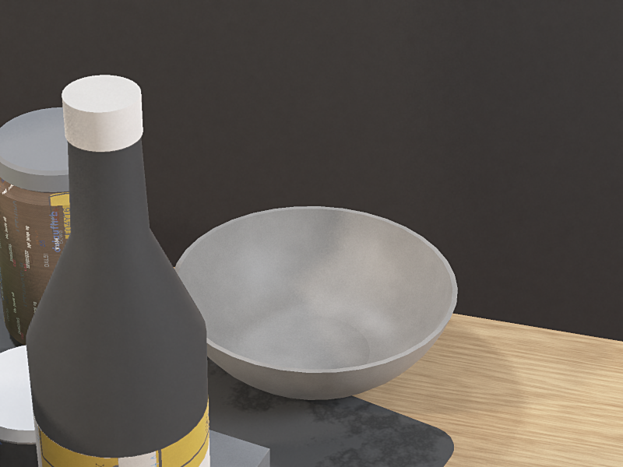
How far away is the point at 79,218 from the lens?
59.6cm

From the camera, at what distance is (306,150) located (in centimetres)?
133.7

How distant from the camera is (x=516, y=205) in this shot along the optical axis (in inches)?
51.69

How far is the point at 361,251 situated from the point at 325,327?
56 millimetres

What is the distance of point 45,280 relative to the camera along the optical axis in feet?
2.920

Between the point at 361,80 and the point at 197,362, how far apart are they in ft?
2.245

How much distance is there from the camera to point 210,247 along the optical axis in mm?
946

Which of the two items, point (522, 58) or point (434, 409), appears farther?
point (522, 58)

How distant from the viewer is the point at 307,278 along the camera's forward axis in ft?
3.195

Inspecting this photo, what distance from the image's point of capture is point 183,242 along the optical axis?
56.13 inches

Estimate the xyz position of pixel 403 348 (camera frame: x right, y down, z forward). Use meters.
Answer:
(0.056, 0.070, 0.920)

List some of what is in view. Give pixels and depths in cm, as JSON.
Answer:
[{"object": "bowl", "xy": [318, 299], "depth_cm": 97.0}]

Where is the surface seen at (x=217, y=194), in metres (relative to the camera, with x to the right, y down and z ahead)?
(-0.086, -0.036, 1.386)

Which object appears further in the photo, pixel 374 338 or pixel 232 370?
pixel 374 338

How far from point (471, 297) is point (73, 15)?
435 mm

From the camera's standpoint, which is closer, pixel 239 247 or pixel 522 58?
pixel 239 247

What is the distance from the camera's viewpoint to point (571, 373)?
925 millimetres

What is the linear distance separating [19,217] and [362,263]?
0.225 m
